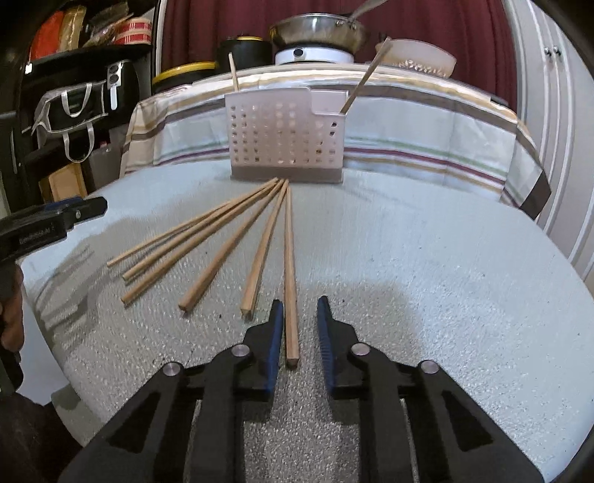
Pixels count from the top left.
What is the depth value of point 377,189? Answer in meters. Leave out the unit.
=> 0.311
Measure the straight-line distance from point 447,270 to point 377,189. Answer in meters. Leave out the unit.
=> 0.185
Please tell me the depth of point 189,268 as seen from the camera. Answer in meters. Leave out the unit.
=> 0.165
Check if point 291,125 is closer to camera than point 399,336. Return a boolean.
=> false
